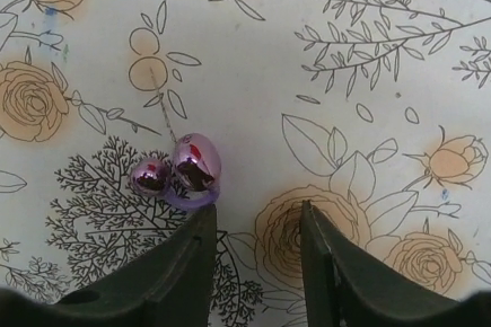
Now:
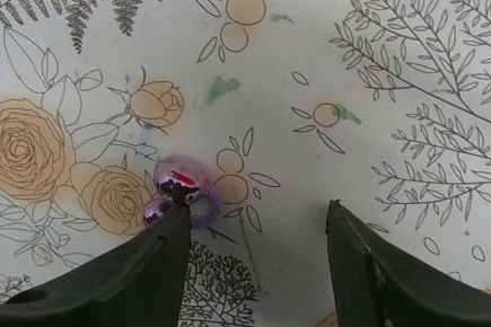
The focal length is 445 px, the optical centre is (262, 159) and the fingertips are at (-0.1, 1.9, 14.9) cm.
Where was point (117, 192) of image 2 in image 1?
[24, 92]
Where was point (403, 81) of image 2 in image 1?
out of view
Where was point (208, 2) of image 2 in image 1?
out of view
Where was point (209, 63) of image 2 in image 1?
out of view
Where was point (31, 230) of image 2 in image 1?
out of view
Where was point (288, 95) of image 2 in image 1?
out of view
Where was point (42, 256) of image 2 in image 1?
out of view
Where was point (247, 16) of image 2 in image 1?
out of view
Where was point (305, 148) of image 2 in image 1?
[223, 18]
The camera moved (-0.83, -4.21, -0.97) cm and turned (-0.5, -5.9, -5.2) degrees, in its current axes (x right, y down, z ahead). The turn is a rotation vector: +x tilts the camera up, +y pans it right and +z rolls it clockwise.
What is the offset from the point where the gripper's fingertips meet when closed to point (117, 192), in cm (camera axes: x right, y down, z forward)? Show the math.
Same point in image 1: (24, 92)
Lens distortion: small
Without the rotation = (24, 92) rotated by (0.5, 5.9, 5.2) degrees = (86, 73)
Parallax in y = 73 - 192 = -119 px
Pixels from centre = 73 - 159 = -86 px
Depth = (focal length * move down - pixels from centre * move ahead) / parallax = (445 * (-4.21) - (-86) * (-0.97)) / (-119) = (-1873.45 - 83.42) / (-119) = -1956.87 / (-119) = 16.4 cm
Right of the camera = (x - centre x) * depth / focal length = (117 - 262) * 16.4 / 445 = -5.3 cm
Down from the camera = (y - centre y) * depth / focal length = (192 - 159) * 16.4 / 445 = 1.2 cm
From the fingertips = (right, down, depth) - fingertips = (-5.3, 1.2, 16.4) - (-0.1, 1.9, 14.9) = (-5.2, -0.7, 1.5) cm
Would closing now pinch that exact spot? no
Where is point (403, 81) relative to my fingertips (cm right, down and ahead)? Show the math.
Same point in image 1: out of view, so can't triangulate
Estimated depth ≈ 13.9 cm
Right of the camera = (x - centre x) * depth / focal length = (403 - 262) * 13.9 / 445 = 4.4 cm
Down from the camera = (y - centre y) * depth / focal length = (81 - 159) * 13.9 / 445 = -2.4 cm
From the fingertips = (right, down, depth) - fingertips = (4.4, -2.4, 13.9) - (-0.1, 1.9, 14.9) = (4.5, -4.3, -1.0) cm
Would closing now pinch that exact spot? no
